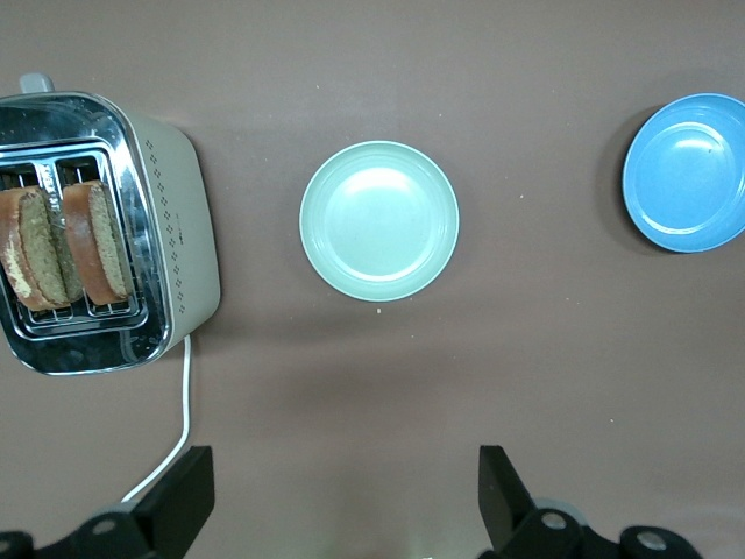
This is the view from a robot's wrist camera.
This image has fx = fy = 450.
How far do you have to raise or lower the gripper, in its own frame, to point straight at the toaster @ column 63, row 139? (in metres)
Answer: Up: 0.166 m.
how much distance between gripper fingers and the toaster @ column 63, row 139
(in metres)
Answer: 0.380 m.
